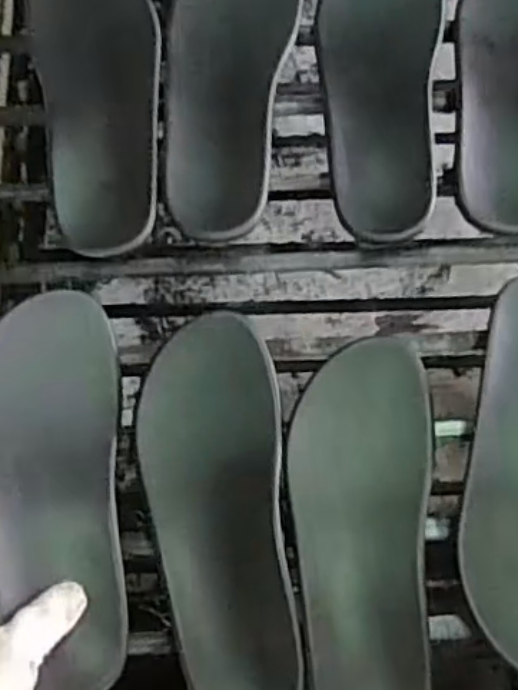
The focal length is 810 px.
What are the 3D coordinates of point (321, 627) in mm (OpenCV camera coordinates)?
(40, 175, 484)

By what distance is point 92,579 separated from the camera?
494mm

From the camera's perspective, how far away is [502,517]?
1.614ft

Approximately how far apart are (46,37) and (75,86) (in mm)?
44

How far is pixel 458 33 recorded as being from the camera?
2.046ft

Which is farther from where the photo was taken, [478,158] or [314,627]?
[478,158]

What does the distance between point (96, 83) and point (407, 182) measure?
0.244 m

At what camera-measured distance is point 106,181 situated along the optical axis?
23.32 inches

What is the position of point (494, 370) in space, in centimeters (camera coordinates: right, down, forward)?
(15.6, 1.8, 51.7)

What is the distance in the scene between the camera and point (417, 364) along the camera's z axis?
54.1cm

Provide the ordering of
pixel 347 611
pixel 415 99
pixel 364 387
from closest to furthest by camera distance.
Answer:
pixel 347 611 → pixel 364 387 → pixel 415 99

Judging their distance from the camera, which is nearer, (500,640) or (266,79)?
(500,640)

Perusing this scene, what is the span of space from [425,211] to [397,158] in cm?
4.4

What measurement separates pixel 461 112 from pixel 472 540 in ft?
1.016

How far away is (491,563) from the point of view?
1.616 ft

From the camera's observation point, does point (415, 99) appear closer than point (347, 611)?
No

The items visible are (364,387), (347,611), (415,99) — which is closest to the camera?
(347,611)

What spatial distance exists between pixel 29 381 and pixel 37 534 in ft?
0.321

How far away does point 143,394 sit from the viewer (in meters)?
0.547

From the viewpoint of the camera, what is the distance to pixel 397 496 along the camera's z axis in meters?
0.512

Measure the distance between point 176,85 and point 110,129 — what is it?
5.8cm

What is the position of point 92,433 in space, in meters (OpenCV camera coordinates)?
(-0.106, 0.059, 0.537)

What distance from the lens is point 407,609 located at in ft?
1.597
